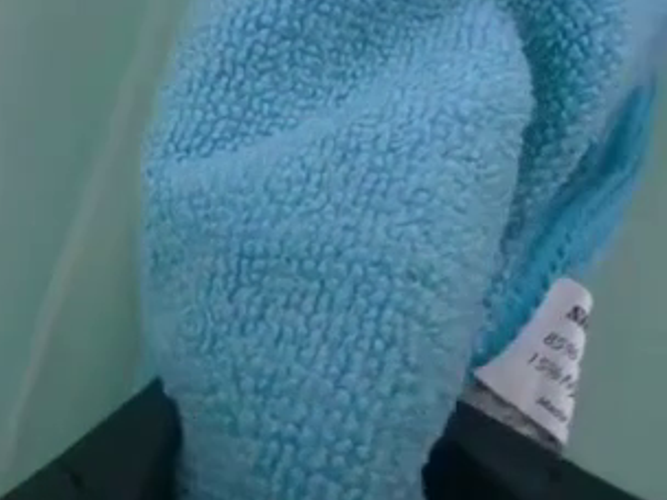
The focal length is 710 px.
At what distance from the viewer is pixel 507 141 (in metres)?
0.096

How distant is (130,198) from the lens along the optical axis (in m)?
0.143

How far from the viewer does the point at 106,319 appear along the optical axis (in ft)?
0.446

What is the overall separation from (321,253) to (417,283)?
0.039ft

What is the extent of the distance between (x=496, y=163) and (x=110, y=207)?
0.081 m

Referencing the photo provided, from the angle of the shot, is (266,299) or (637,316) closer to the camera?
(266,299)

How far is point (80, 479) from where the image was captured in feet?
0.214

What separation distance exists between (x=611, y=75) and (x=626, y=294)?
60 millimetres

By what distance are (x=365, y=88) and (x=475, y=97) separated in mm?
14

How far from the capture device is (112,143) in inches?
5.71

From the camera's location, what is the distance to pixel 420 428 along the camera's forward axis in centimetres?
8.4

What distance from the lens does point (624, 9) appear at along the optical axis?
10.1cm

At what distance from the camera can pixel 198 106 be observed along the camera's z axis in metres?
0.097

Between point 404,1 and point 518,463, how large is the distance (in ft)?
0.199

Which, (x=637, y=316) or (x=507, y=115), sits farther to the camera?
(x=637, y=316)

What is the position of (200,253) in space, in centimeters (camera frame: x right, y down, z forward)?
(-1.7, 0.0, 9.0)

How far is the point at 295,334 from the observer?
0.084m

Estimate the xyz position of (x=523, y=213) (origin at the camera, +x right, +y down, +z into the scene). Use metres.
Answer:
(0.027, -0.005, 0.108)

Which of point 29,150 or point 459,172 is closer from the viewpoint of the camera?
point 459,172

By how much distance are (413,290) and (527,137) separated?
33 mm

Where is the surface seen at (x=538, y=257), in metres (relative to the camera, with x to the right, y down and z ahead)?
(0.031, 0.001, 0.117)
